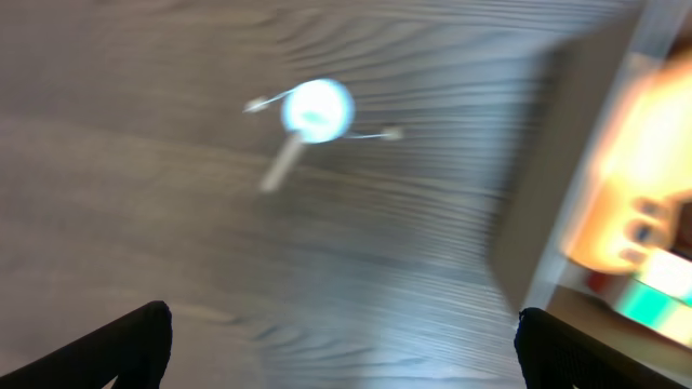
[request] Tell me the distance from the viewpoint to the point at [509, 229]. (Unit: inches) Roughly is fine. Use a full sentence.
[reply] The camera sees the point at [509, 229] at a depth of 11 inches.
[request] Tell which is farther away: the point at [521, 146] or the point at [112, 193]. Use a full sentence.
[reply] From the camera's viewpoint, the farther of the point at [521, 146] and the point at [112, 193] is the point at [112, 193].
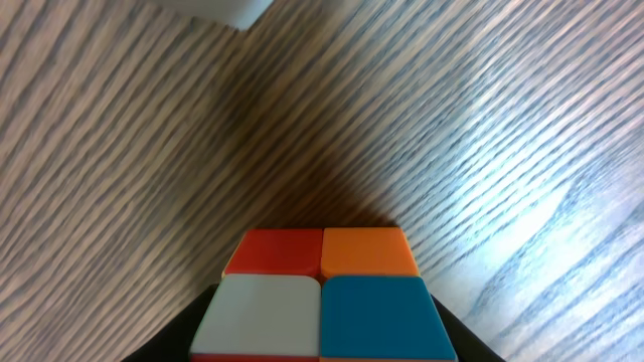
[request] Tell me the distance from the viewpoint to the point at [92, 200]. (Unit: inches) Roughly is fine. Use a full sentence.
[reply] The camera sees the point at [92, 200] at a depth of 4 inches.
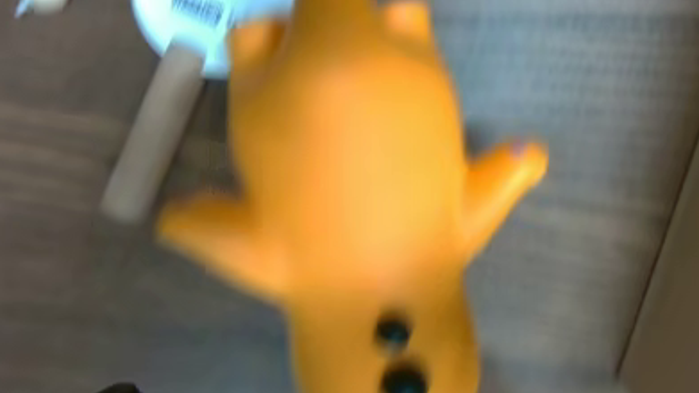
[request] Tell me the distance from the viewpoint to the point at [15, 320]. (Unit: inches) Roughly is fine. Use a full sentence.
[reply] The camera sees the point at [15, 320] at a depth of 9 inches.
